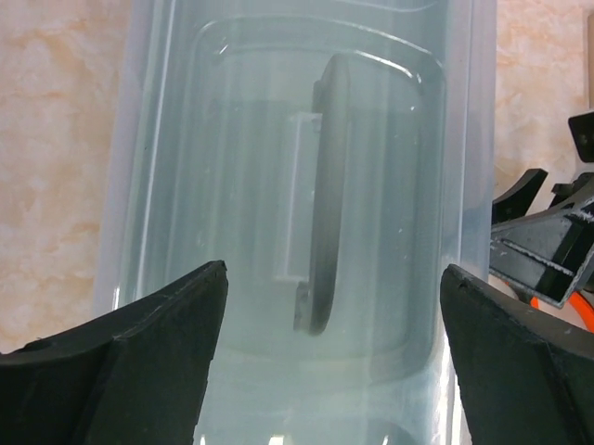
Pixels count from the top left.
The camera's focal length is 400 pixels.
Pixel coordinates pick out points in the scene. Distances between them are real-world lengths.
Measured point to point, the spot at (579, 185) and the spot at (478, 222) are 14.5 centimetres apart.
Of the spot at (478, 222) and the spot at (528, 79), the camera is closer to the spot at (478, 222).
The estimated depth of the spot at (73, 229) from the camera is 38.6 centimetres.
